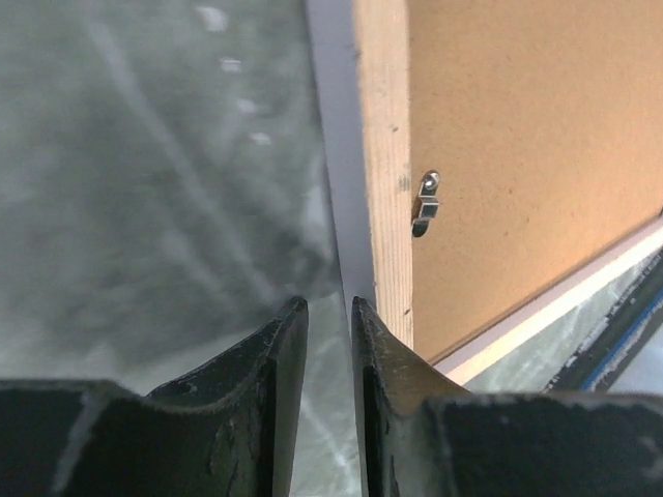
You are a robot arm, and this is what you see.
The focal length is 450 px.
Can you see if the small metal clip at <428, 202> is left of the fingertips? no
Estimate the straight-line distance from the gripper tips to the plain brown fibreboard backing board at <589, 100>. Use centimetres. It measures 14.6 centimetres.
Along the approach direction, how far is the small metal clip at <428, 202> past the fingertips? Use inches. Around 1.3 inches to go.
